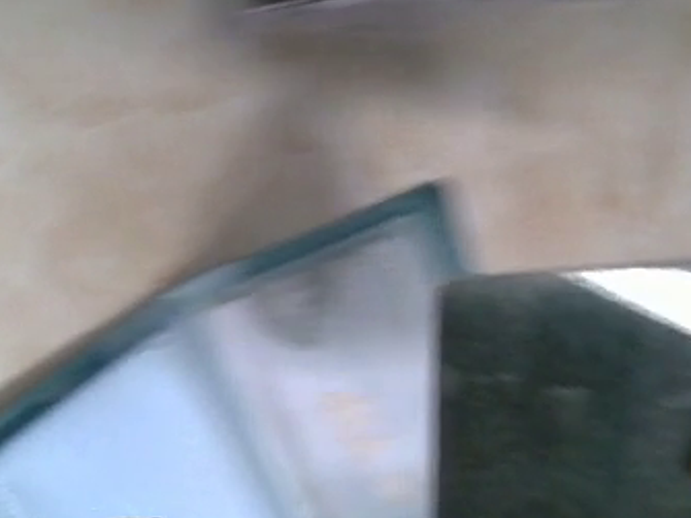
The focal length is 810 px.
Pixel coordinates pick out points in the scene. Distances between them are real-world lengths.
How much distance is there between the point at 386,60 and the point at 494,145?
0.063m

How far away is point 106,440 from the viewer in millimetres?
190

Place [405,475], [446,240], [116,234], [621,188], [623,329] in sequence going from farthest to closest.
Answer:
[621,188] > [405,475] > [446,240] > [116,234] > [623,329]

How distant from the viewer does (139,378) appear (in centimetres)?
19.7

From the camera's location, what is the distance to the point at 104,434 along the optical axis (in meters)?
0.190

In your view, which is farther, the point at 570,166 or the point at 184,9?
the point at 570,166

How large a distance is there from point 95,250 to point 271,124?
64 millimetres

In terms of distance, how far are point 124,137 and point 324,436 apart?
0.332ft

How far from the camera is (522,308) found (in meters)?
0.129

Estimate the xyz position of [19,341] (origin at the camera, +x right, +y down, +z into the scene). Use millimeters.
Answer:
(-74, 19, 180)

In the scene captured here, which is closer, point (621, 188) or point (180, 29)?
point (180, 29)

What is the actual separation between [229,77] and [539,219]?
0.508 feet

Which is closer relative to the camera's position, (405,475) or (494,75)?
(405,475)

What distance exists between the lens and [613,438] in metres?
0.141

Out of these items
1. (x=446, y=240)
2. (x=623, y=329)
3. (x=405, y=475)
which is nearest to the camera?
(x=623, y=329)

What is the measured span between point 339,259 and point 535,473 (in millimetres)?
89

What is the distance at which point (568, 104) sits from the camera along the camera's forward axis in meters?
0.335

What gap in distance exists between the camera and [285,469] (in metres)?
0.226

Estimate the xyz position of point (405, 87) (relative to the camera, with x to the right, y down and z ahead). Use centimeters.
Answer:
(1.9, -5.6, 26.6)

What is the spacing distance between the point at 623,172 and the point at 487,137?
0.102 m

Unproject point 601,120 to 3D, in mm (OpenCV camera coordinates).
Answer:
(109, -59, 354)

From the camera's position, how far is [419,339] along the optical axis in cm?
23.0

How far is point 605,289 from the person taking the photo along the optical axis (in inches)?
5.12
